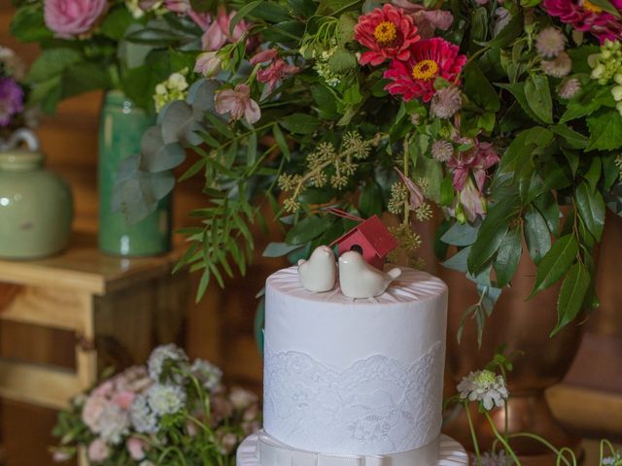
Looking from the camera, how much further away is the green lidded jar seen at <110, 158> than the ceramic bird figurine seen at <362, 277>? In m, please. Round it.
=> About 0.6m
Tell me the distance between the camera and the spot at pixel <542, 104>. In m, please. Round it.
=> About 1.2m
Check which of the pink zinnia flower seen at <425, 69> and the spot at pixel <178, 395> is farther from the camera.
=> The spot at pixel <178, 395>
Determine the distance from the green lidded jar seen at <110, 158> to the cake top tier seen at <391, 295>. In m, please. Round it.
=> About 0.7m
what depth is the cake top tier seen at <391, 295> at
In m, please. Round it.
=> About 1.3m
